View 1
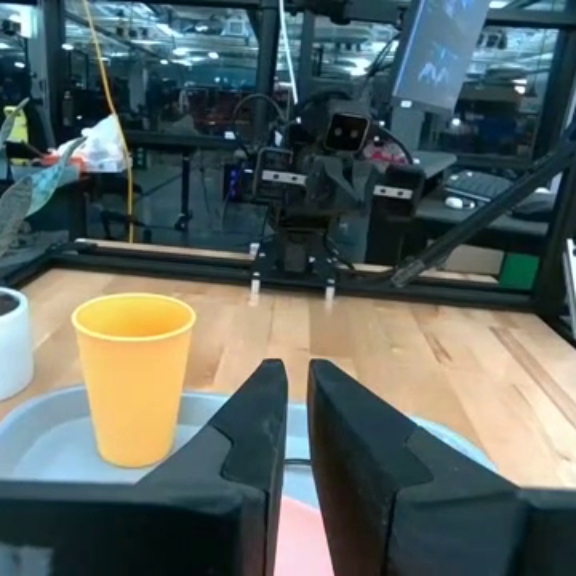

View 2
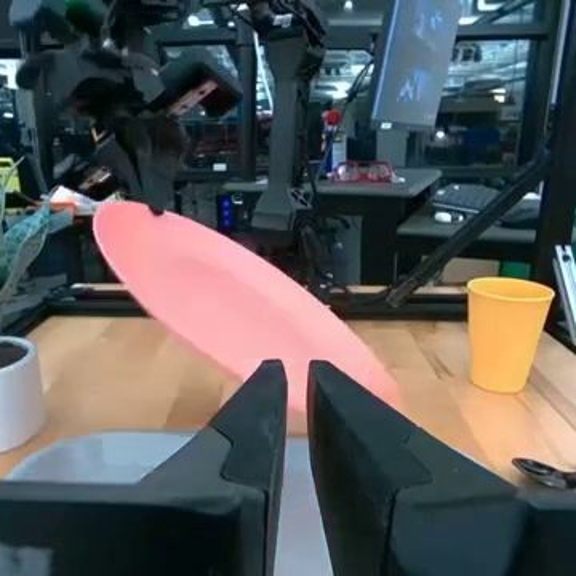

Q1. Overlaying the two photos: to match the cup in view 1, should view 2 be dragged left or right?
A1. left

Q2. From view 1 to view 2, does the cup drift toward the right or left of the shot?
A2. right

